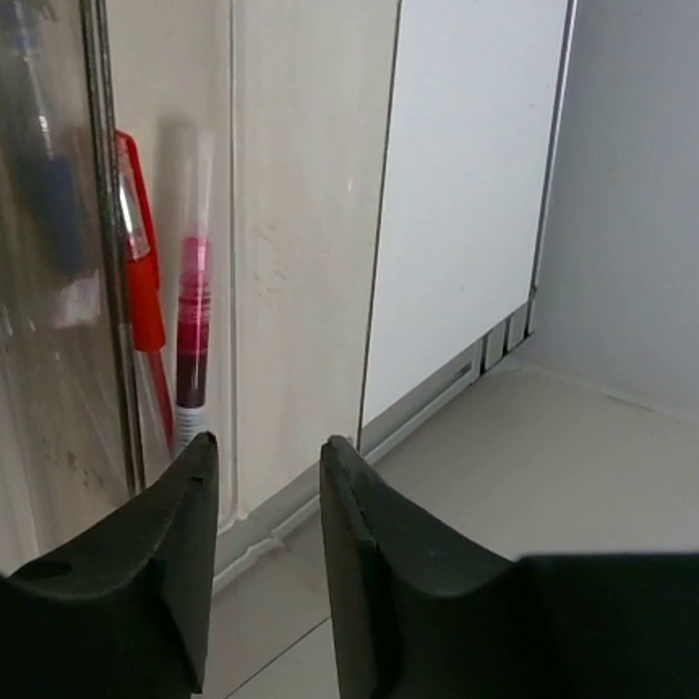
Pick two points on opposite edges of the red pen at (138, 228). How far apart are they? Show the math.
Physical size ≈ 7.7 cm
Edge pixels: (129, 137), (154, 390)
Apparent size = √((154 − 129)² + (390 − 137)²) = 254 px
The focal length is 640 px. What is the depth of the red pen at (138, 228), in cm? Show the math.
Depth = focal length × physical size ÷ apparent size = 640 × 7.7 ÷ 254 = 19.4 cm
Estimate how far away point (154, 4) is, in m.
0.167
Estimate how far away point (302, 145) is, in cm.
22.3
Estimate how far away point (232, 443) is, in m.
0.252
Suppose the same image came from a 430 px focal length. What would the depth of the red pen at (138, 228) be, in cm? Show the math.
Depth = focal length × physical size ÷ apparent size = 430 × 7.7 ÷ 254 = 13.0 cm
